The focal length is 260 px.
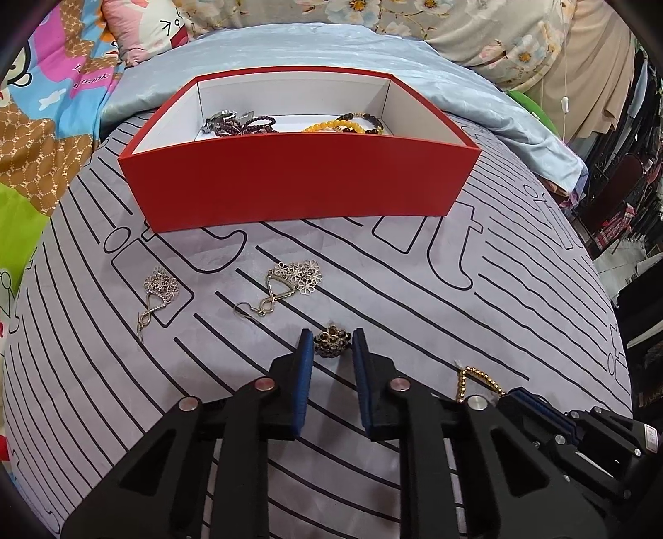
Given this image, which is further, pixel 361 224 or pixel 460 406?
pixel 361 224

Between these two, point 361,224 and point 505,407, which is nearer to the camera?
point 505,407

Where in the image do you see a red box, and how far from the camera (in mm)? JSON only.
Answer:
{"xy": [298, 183], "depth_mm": 142}

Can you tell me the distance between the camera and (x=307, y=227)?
167 millimetres

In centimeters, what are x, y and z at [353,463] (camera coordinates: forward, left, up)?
(9.7, -1.1, -9.3)

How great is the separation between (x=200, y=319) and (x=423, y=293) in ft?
0.44

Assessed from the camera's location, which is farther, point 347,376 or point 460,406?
point 347,376

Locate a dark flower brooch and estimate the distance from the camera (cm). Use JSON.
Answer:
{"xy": [330, 341], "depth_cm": 12.2}

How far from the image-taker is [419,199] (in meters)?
0.17

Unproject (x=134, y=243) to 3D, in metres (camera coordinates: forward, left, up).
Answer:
(0.144, 0.143, 0.019)

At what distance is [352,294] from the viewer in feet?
0.48

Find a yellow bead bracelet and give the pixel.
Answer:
[332,125]

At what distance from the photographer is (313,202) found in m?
0.16

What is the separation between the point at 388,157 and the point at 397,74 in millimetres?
363

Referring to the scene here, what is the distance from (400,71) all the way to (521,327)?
1.534 feet

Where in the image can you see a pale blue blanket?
(332, 46)

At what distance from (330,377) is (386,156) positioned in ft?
0.41

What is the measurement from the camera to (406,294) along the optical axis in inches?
5.92

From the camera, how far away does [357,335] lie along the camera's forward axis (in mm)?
115

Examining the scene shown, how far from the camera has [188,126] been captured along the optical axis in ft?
0.65

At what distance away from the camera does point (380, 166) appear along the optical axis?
0.14 metres
